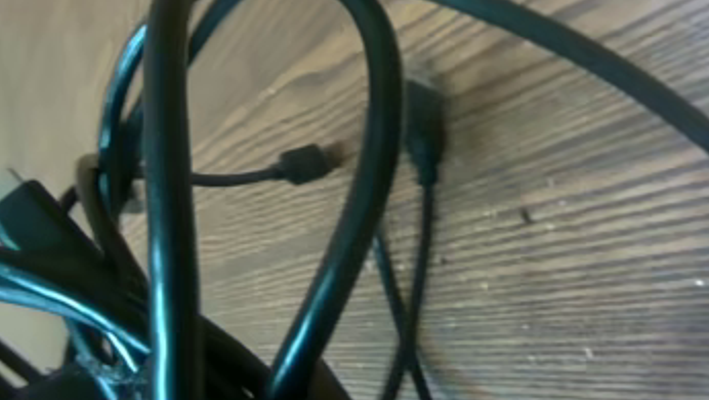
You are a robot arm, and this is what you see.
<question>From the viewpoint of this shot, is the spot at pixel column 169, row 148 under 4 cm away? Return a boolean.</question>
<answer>False</answer>
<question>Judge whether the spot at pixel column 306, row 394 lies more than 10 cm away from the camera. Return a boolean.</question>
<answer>False</answer>
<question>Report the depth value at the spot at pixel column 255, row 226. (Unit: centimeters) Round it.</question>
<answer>36</answer>
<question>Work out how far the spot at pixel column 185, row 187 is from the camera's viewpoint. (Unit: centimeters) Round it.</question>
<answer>8</answer>
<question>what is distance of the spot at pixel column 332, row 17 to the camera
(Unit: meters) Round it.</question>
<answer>0.27</answer>
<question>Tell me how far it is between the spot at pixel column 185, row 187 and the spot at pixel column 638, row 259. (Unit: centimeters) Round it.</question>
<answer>15</answer>
